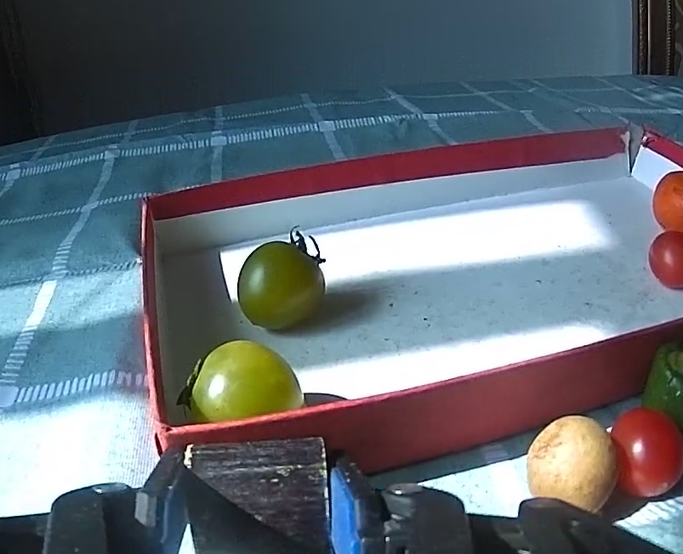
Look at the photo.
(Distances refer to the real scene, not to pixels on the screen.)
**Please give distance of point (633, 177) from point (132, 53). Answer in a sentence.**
That's roughly 105.3 centimetres.

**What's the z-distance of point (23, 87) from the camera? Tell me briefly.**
118.0 centimetres or so.

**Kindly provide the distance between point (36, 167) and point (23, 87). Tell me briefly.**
Looks like 85.9 centimetres.

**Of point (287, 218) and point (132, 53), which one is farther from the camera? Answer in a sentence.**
My answer is point (132, 53).

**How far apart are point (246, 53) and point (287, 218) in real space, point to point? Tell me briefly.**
Straight line: 92.6 centimetres.

